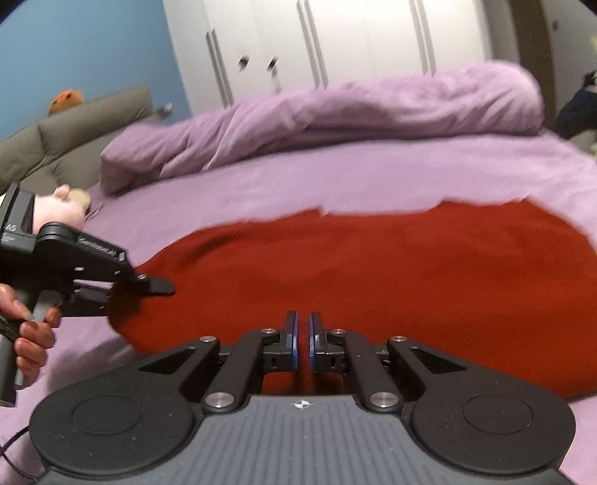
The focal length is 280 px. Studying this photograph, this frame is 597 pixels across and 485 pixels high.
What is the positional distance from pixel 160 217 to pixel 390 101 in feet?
2.04

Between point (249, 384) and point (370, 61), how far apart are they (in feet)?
6.95

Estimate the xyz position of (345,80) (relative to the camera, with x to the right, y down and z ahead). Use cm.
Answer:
(30.8, -125.5, 172.1)

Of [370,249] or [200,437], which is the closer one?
[200,437]

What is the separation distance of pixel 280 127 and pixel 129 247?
50.5 cm

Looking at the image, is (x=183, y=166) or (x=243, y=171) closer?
(x=243, y=171)

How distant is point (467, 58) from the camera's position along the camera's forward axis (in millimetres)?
1323

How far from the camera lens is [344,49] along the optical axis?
1.57m

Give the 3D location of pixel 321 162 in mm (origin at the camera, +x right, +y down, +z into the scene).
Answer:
(42, -207, 607)

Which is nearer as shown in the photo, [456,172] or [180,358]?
[180,358]

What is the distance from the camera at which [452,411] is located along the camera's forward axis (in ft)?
0.16

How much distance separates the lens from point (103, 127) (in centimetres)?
114.0

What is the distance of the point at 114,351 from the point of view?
0.794ft

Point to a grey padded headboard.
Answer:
(75,123)

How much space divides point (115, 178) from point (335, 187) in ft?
3.05

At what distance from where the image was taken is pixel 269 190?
52.8cm

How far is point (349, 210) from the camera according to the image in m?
0.38

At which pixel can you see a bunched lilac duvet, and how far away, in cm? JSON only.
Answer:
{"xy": [336, 112], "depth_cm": 65.6}

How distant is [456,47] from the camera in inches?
51.43
